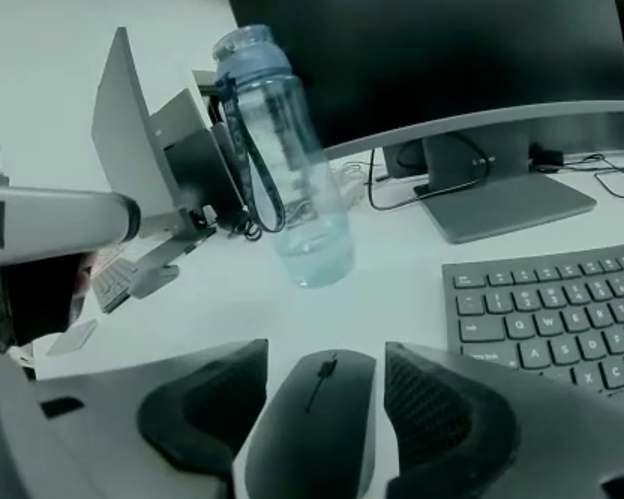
Operator: which of the mouse seen at (x=312, y=445) and the point at (x=482, y=231) does the camera see from farther away
Robot: The point at (x=482, y=231)
Operator: Measure the mouse seen at (x=312, y=445) to the point at (x=387, y=137), straight line.
Robot: 0.284 m
Operator: farther from camera: the point at (x=396, y=388) or the point at (x=387, y=137)?
Robot: The point at (x=387, y=137)
Operator: The point at (x=477, y=162) from the point at (x=314, y=225), distance?
Robot: 0.266 m
Operator: I'd like to know how much farther the point at (x=477, y=162) is than the point at (x=314, y=225) from where the camera is.
Robot: 0.062 m
